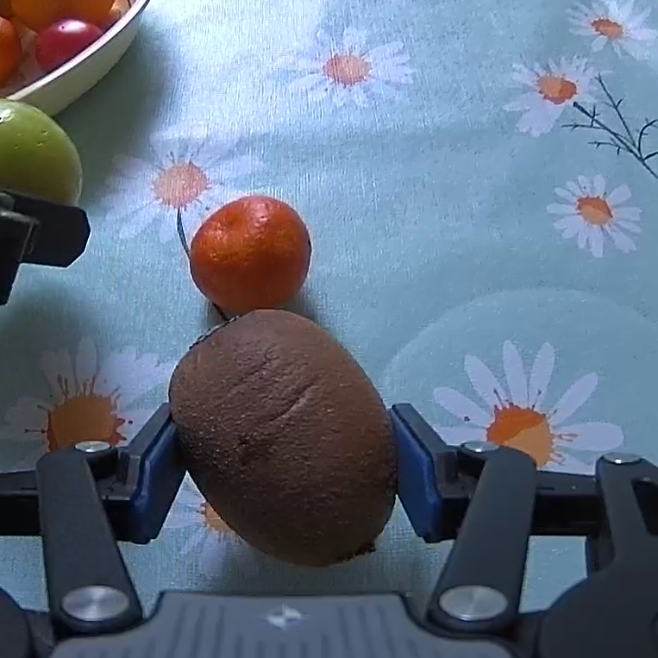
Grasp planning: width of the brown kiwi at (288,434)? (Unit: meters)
Looks like 0.042 meters.
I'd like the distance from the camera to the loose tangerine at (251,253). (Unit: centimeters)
Depth: 19.2 centimeters.
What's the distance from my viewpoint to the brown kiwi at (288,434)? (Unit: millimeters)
That's 119 millimeters.
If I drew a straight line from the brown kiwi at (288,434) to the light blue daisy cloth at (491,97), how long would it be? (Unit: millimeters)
I'd say 205 millimeters.
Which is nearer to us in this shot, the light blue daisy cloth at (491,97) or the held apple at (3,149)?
The held apple is closer to the camera.
